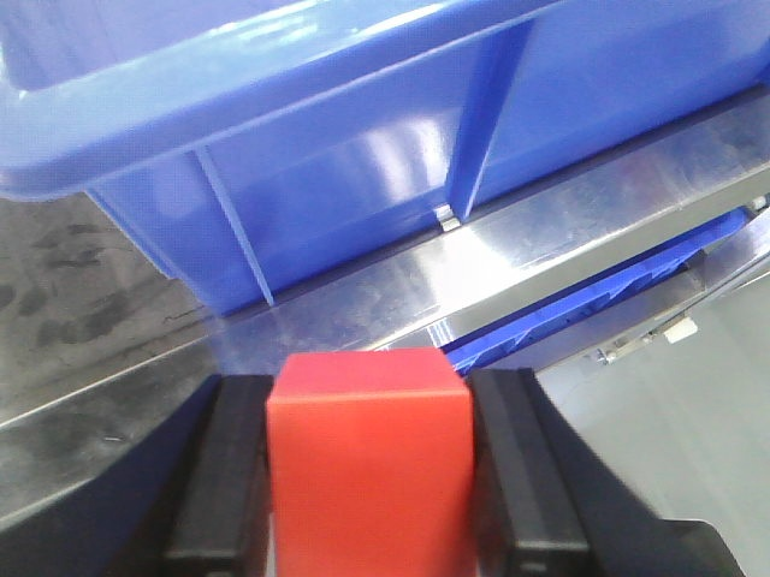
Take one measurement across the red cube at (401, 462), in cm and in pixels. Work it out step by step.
Actual size: about 3.4 cm
Edges: (270, 462), (474, 462)
Size in pixels = 474 - 270 = 204 px
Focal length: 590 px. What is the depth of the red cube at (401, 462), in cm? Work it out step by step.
Distance from the camera = focal length * actual size / size in pixels = 590 * 3.4 / 204 = 9.8 cm
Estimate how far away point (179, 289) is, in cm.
28.6
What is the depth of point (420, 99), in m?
0.191
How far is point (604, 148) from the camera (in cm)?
29.3
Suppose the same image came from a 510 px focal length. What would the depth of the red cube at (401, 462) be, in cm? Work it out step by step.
Distance from the camera = focal length * actual size / size in pixels = 510 * 3.4 / 204 = 8.5 cm
